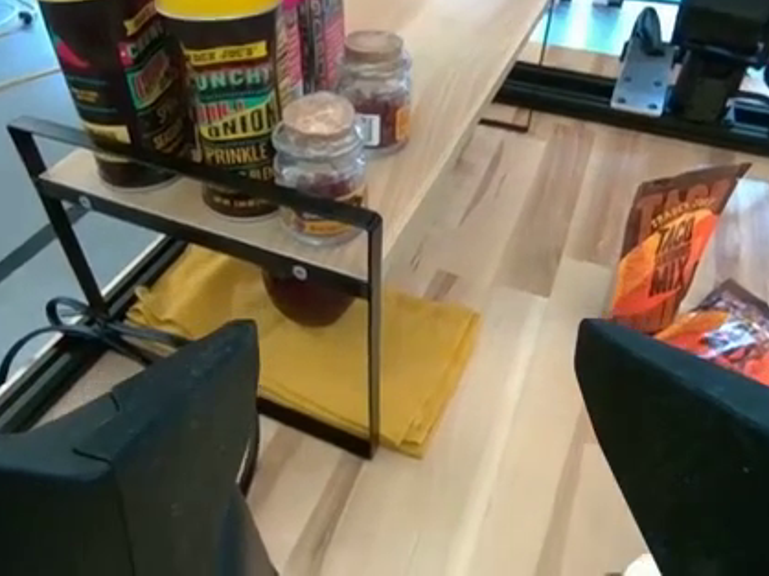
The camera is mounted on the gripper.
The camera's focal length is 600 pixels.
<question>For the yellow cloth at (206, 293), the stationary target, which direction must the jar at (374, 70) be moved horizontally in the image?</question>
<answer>left</answer>
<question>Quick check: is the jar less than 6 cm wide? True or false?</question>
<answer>true</answer>
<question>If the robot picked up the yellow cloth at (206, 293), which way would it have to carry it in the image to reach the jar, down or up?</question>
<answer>up</answer>
